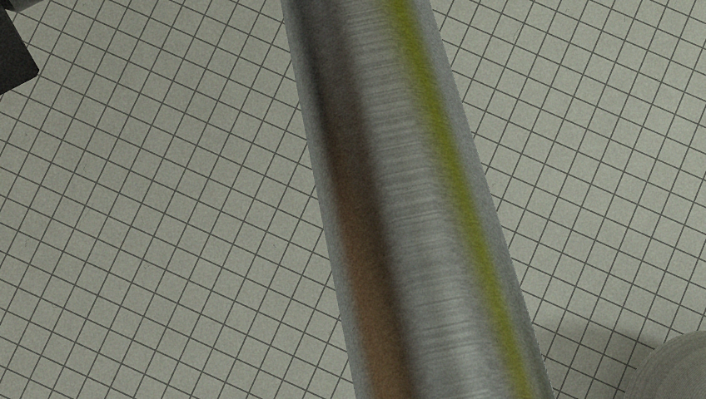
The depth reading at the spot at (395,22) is 22.2 cm.
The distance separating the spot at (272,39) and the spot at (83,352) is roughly 16.0 cm.
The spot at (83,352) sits 38.9 cm from the camera.
